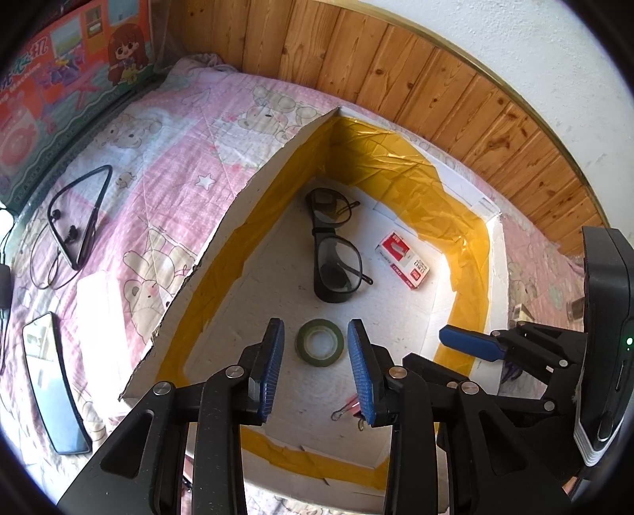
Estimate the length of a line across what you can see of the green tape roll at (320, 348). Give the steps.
Physical span ≈ 4.8 cm
Opposite edges: (319, 318), (319, 367)
Span in pixels = 367 − 318 = 49 px
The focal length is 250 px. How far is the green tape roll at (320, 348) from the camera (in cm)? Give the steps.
Depth = focal length × physical span ÷ span in pixels = 250 × 4.8 ÷ 49 = 24.5 cm
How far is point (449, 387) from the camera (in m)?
0.072
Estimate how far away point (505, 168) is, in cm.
41.2
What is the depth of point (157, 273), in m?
0.224
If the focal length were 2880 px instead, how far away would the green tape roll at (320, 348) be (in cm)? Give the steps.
Depth = focal length × physical span ÷ span in pixels = 2880 × 4.8 ÷ 49 = 282.1 cm
